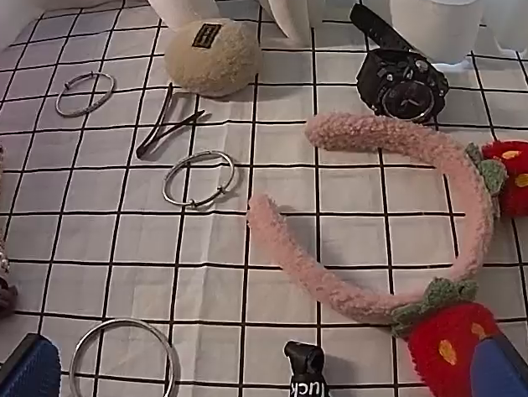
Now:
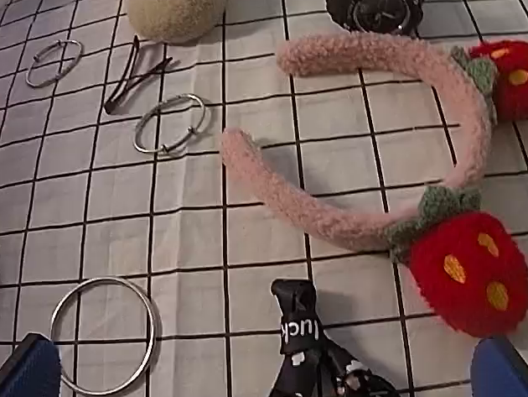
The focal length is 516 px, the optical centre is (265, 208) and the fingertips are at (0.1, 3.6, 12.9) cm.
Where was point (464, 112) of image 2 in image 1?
[471, 207]
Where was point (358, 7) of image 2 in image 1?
[388, 92]
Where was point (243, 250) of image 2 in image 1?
[260, 310]
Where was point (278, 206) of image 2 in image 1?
[298, 276]
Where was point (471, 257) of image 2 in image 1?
[463, 342]
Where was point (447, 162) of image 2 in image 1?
[450, 250]
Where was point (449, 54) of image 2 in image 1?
[465, 150]
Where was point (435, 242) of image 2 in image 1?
[434, 326]
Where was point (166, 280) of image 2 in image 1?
[187, 329]
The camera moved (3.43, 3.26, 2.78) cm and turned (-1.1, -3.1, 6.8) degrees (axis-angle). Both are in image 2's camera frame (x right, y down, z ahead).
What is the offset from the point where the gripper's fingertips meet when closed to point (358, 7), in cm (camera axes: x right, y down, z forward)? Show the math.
In image 1: (388, 92)
Lens distortion: too large to triangulate
Depth ~ 32.1 cm
Right of the camera ~ 6.2 cm
Down from the camera ~ -13.4 cm
From the fingertips = (right, down, depth) - fingertips = (6.2, -13.4, 32.1) - (0.1, 3.6, 12.9) = (6.1, -17.0, 19.2) cm
Would closing now pinch that exact spot? no
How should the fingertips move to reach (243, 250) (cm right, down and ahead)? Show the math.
In image 1: (260, 310)
Lens distortion: small
With the camera's turn undone = (260, 310) rotated by (1.1, 3.1, -6.8) degrees = (299, 298)
Parallax in x = 299 - 243 = 56 px
Pixels from centre = 299 - 265 = 34 px
Depth = (focal length * move right - pixels from centre * move ahead) / parallax = (516 * 3.43 - 34 * 2.78) / 56 = (1769.88 - 94.52) / 56 = 1675.36 / 56 = 29.9 cm
Right of the camera = (x - centre x) * depth / focal length = (243 - 265) * 29.9 / 516 = -1.3 cm
Down from the camera = (y - centre y) * depth / focal length = (250 - 208) * 29.9 / 516 = 2.4 cm
From the fingertips = (right, down, depth) - fingertips = (-1.3, 2.4, 29.9) - (0.1, 3.6, 12.9) = (-1.4, -1.2, 17.0) cm
Would closing now pinch that exact spot? no
